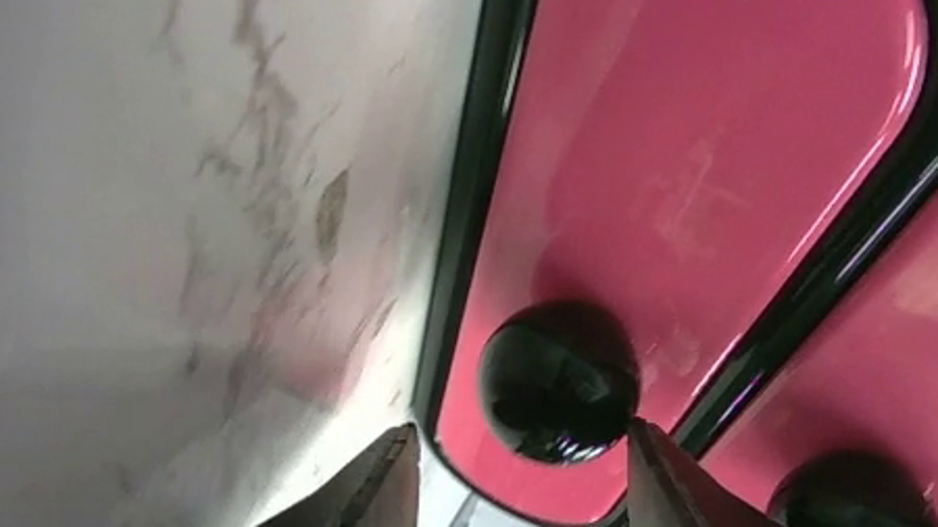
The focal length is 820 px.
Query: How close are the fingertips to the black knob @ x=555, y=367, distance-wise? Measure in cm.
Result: 1.6
